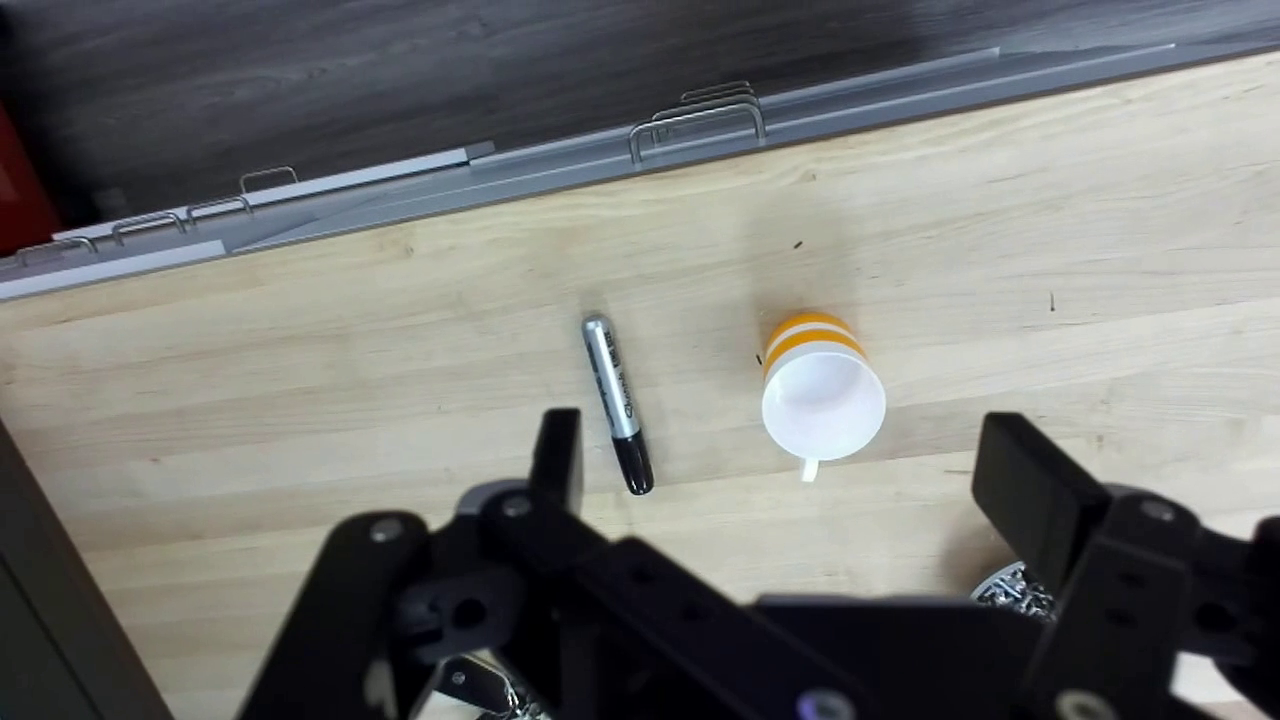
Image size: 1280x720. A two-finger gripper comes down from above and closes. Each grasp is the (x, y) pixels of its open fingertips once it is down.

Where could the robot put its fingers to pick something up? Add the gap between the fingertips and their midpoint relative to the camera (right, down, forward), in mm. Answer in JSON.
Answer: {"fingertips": [[750, 410], [891, 379]], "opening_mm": 90, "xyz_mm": [112, 21, 469]}

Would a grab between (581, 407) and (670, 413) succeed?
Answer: Yes

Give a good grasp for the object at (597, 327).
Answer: [[595, 407], [648, 397]]

